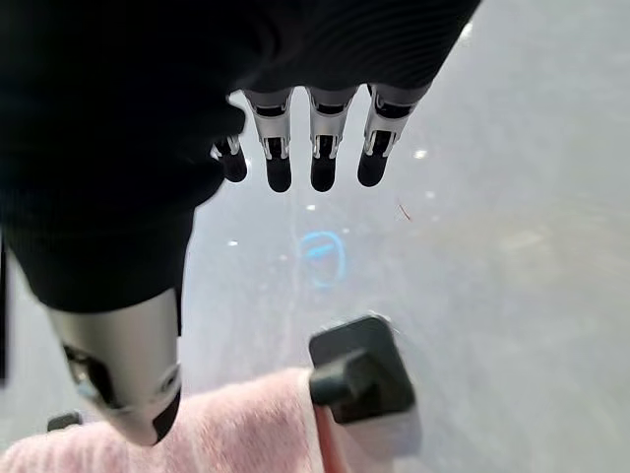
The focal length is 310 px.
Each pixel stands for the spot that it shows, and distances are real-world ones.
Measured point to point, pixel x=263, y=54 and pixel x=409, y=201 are 21.9 centimeters apart.
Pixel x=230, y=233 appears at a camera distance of 34.2 centimeters.
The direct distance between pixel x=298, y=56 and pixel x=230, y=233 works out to 27.9 centimeters.
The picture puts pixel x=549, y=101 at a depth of 22.7 centimeters.
